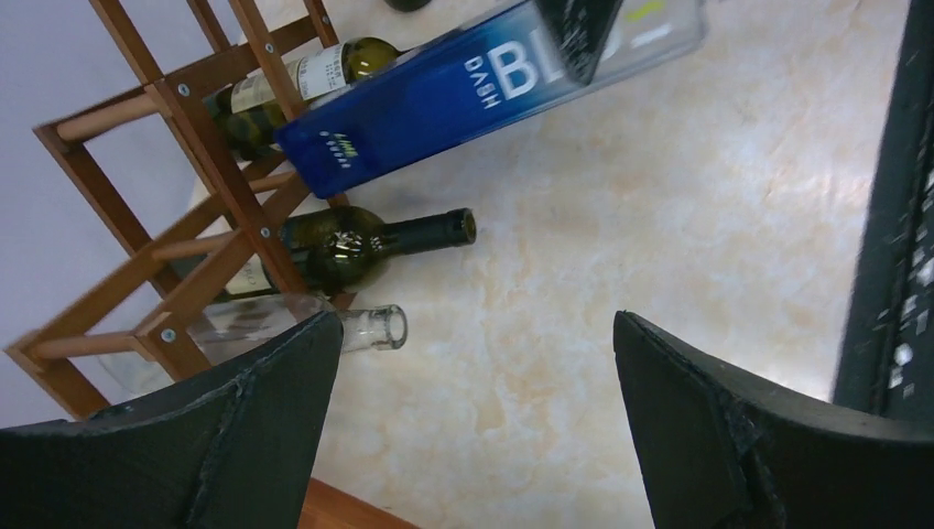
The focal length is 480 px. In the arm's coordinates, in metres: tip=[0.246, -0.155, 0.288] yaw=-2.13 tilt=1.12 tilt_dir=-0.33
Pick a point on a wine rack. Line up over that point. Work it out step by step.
Wine rack: at (170, 93)
Spot straight below the gripper: (616, 347)
Offset right in the image ≈ -0.218 m
Offset up in the image ≈ 0.150 m
Image right, in the arm's axes = (cos(yaw), sin(yaw)) = (cos(-2.13), sin(-2.13)) = (-0.531, -0.848)
Image up, in the arm's axes = (-sin(yaw), cos(yaw)) = (0.848, -0.531)
Move = offset right * image right + offset up * image up = -0.218 * (-0.531, -0.848) + 0.150 * (0.848, -0.531) = (0.243, 0.105) m
New position = tip + move = (0.246, -0.155) + (0.243, 0.105) = (0.489, -0.050) m
Distance to move = sqrt(0.243^2 + 0.105^2) = 0.265 m
Lined up before the move (within 0.02 m)? 0.265 >= 0.02, so no
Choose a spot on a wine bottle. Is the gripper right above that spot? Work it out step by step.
Wine bottle: at (341, 243)
Spot straight below the gripper: (616, 347)
Offset right in the image ≈ -0.195 m
Offset up in the image ≈ 0.083 m
Image right, in the arm's axes = (cos(yaw), sin(yaw)) = (cos(-2.13), sin(-2.13)) = (-0.531, -0.848)
Image up, in the arm's axes = (-sin(yaw), cos(yaw)) = (0.848, -0.531)
Move = offset right * image right + offset up * image up = -0.195 * (-0.531, -0.848) + 0.083 * (0.848, -0.531) = (0.174, 0.121) m
New position = tip + move = (0.246, -0.155) + (0.174, 0.121) = (0.420, -0.034) m
Distance to move = sqrt(0.174^2 + 0.121^2) = 0.212 m
Lined up (within 0.02 m)? 0.212 >= 0.02, so no
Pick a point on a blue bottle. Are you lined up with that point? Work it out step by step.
Blue bottle: at (478, 79)
Spot straight below the gripper: (616, 347)
Offset right in the image ≈ -0.038 m
Offset up in the image ≈ 0.146 m
Image right, in the arm's axes = (cos(yaw), sin(yaw)) = (cos(-2.13), sin(-2.13)) = (-0.531, -0.848)
Image up, in the arm's axes = (-sin(yaw), cos(yaw)) = (0.848, -0.531)
Move = offset right * image right + offset up * image up = -0.038 * (-0.531, -0.848) + 0.146 * (0.848, -0.531) = (0.144, -0.045) m
New position = tip + move = (0.246, -0.155) + (0.144, -0.045) = (0.390, -0.200) m
Distance to move = sqrt(0.144^2 + (-0.045)^2) = 0.151 m
Lined up (within 0.02 m)? 0.151 >= 0.02, so no
